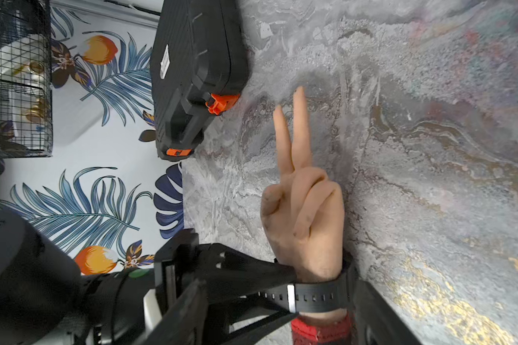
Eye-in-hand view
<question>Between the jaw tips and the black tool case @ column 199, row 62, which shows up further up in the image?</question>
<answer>The black tool case @ column 199, row 62</answer>
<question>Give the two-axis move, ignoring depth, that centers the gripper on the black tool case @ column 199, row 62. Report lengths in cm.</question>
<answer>Left 11.8 cm, up 4.0 cm</answer>
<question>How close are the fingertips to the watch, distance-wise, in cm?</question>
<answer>12.0 cm</answer>
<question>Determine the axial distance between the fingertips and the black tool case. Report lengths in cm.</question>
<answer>30.3 cm</answer>
